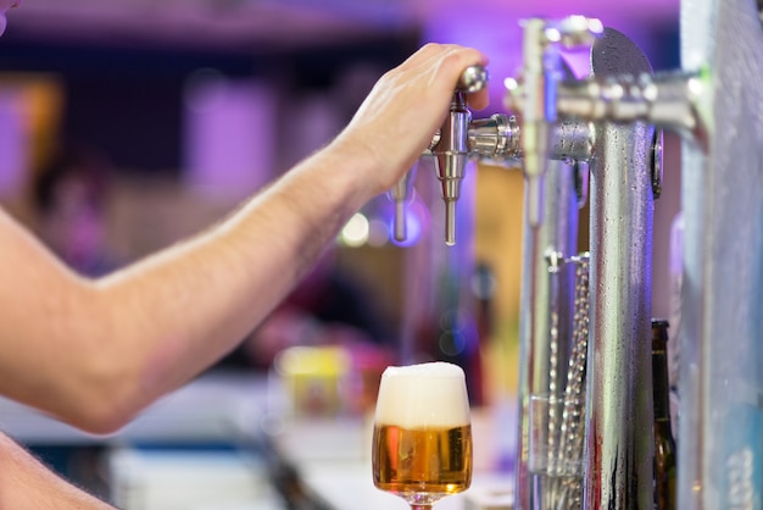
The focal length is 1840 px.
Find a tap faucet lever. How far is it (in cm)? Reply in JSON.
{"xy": [456, 145], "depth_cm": 139.8}
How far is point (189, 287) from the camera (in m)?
1.30
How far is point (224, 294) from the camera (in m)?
1.30
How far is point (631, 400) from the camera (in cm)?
136.2
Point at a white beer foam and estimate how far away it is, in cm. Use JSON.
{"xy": [423, 397], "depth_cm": 148.4}
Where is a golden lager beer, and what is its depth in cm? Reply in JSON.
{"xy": [422, 433], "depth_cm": 146.7}
